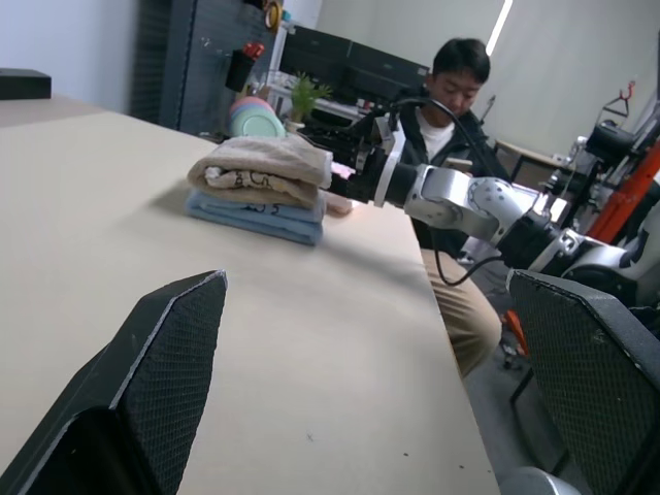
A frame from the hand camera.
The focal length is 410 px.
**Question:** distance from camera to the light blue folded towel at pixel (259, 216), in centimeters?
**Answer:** Close to 47.5 centimeters.

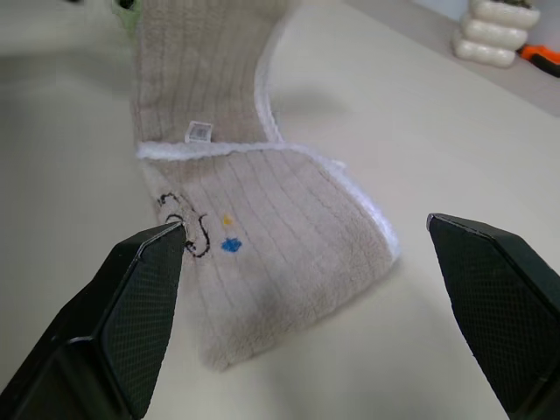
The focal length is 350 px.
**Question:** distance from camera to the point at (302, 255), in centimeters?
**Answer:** Close to 19.0 centimeters.

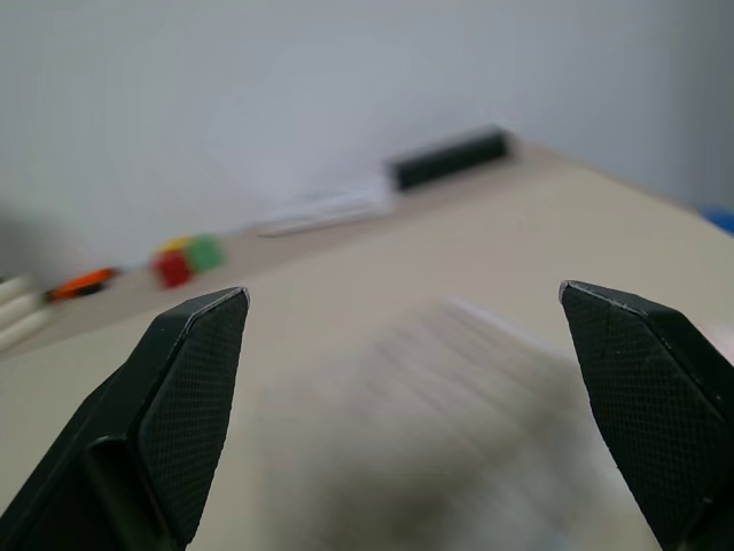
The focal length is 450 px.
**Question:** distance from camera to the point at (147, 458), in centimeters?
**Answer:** Close to 5.8 centimeters.

